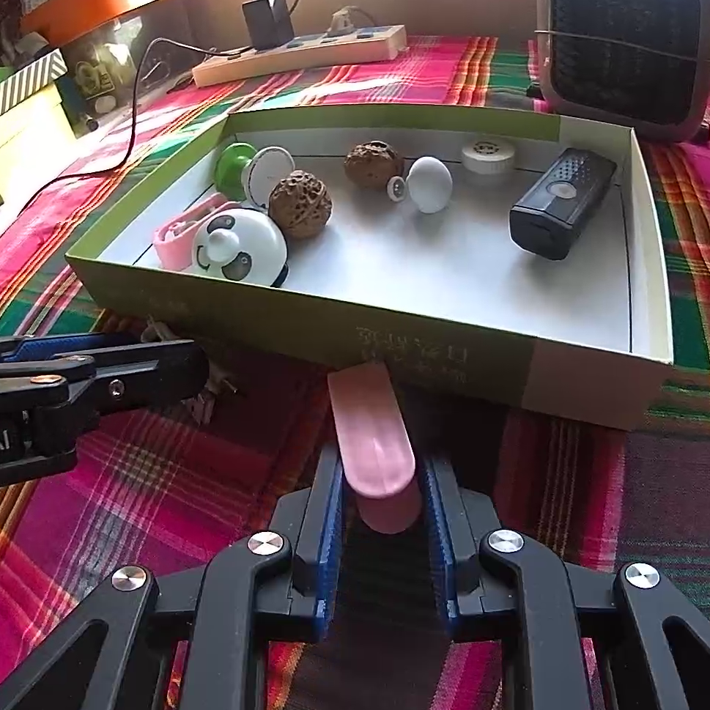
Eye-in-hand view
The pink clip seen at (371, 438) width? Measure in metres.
Somewhere near 0.018 metres.
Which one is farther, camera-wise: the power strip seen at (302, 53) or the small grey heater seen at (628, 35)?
The power strip is the farther one.
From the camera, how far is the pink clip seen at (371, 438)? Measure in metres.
Maybe 0.113 metres.
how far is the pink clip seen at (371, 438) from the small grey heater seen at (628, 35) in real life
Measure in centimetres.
Best guess: 26.5 centimetres.
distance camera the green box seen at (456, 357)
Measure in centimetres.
12.4 centimetres, roughly.
